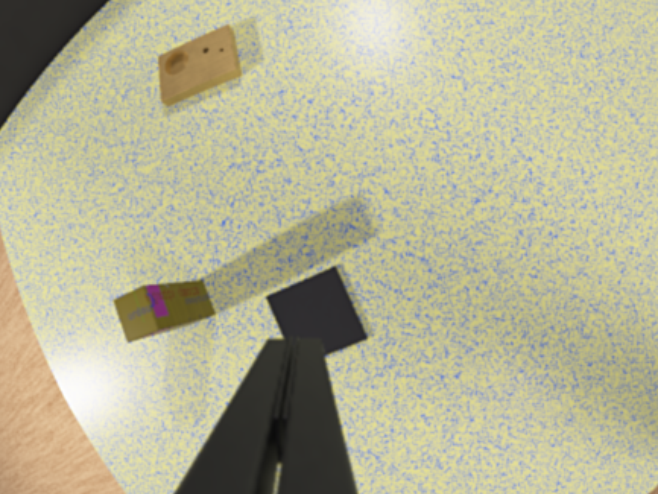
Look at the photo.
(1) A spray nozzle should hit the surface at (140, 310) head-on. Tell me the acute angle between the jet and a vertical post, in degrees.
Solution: 0°.
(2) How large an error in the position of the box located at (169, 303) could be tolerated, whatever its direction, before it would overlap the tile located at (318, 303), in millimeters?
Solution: 52 millimetres.
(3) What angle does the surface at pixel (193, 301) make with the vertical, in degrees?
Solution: 0°.
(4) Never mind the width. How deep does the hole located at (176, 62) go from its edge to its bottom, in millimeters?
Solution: 11 millimetres.
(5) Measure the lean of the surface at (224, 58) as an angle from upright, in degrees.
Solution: 89°.
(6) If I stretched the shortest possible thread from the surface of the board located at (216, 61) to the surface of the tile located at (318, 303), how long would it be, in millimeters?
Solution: 202 millimetres.
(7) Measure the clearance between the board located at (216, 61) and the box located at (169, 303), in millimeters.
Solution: 182 millimetres.
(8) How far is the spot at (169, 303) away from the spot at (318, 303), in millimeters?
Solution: 119 millimetres.
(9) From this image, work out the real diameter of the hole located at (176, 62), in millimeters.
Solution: 30 millimetres.
